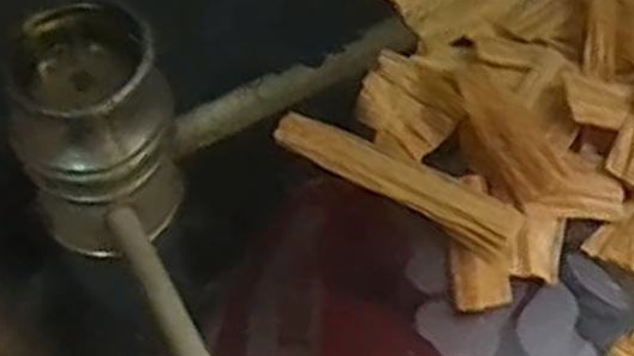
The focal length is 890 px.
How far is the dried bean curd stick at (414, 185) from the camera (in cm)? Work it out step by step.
Edge pixels: (282, 118), (516, 243)
Physical size ≈ 10.5 cm
Size in pixels = sqrt((516 - 282)^2 + (243 - 118)^2) = 265 px
Depth = focal length * physical size / size in pixels = 890 * 10.5 / 265 = 35.3 cm
